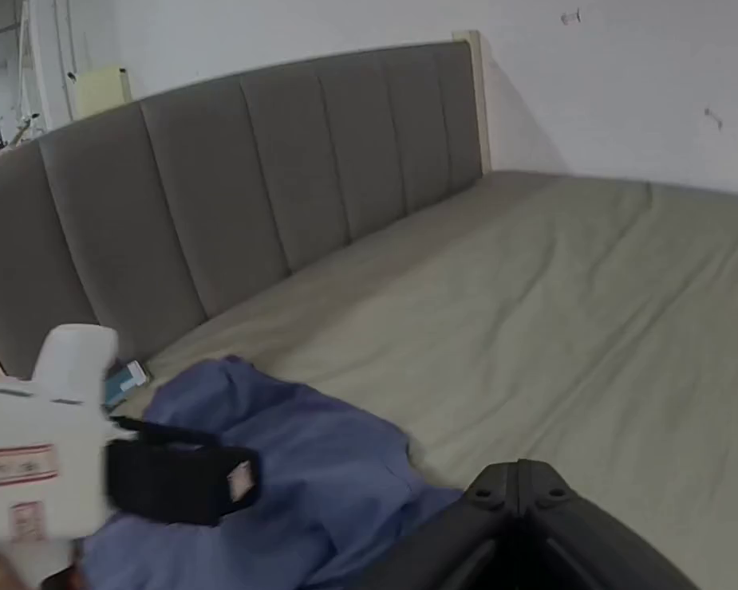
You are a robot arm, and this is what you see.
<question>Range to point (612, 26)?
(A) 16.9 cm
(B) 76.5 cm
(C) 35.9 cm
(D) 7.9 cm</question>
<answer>B</answer>
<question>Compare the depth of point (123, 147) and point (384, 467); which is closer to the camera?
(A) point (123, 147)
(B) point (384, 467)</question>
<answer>B</answer>
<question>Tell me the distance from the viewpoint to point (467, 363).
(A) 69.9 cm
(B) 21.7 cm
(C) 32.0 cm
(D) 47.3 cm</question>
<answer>D</answer>
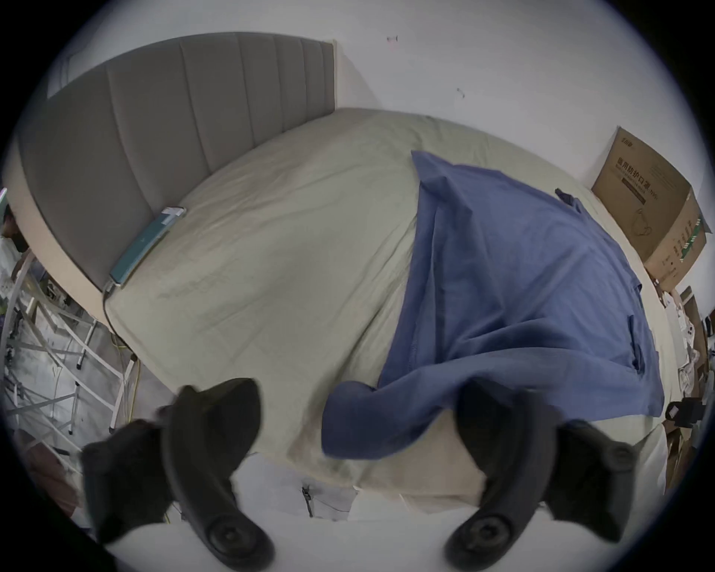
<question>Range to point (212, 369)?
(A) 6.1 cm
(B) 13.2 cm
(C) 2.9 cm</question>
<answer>B</answer>
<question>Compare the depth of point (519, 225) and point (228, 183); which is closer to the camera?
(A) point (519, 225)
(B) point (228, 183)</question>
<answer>A</answer>
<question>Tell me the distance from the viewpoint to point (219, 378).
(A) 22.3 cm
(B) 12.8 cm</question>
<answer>B</answer>
